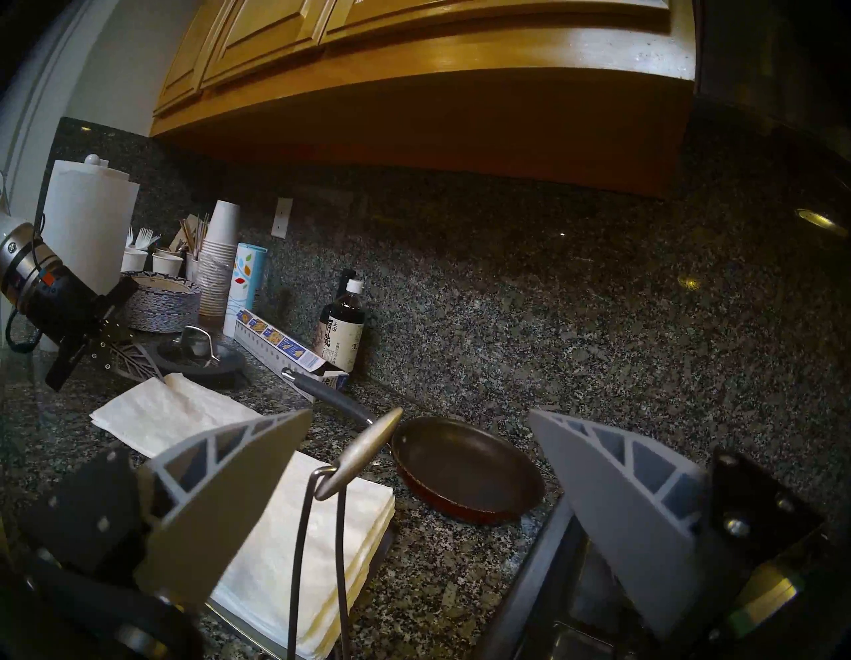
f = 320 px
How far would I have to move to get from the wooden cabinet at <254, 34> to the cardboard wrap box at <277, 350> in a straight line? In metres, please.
Roughly 0.575 m.
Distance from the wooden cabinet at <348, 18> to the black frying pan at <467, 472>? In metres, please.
Best guess: 0.615 m.
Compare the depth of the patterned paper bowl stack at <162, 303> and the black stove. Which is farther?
Looks like the patterned paper bowl stack.
